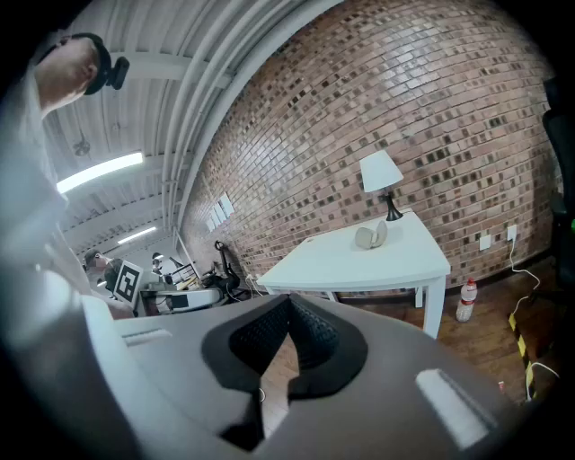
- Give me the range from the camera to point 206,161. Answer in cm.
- Approximately 177.8 centimetres.
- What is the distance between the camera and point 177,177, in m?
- Roughly 2.117 metres.
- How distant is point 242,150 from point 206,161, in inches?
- approx 37.7 inches
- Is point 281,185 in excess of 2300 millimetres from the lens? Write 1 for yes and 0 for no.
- 0
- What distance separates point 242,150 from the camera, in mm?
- 1270 millimetres.
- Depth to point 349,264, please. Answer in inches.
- That's 19.2 inches.
